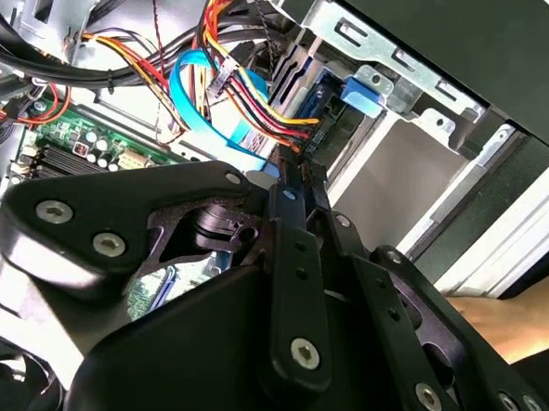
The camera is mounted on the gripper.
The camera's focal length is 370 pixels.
- the blue clip at (359, 92) depth value (millimeters): 149
- camera-nearest of the disk at (320, 95) and the point at (108, 325): point at (108, 325)
- the point at (450, 309) vs the point at (424, 62) closest: point at (450, 309)
- camera depth of the point at (111, 88) (millimeters): 235
- the point at (400, 55) camera distance (millimeters): 135
- the point at (192, 190) depth value (millimeters): 96
- camera-to-point at (105, 247) distance (millimeters): 68
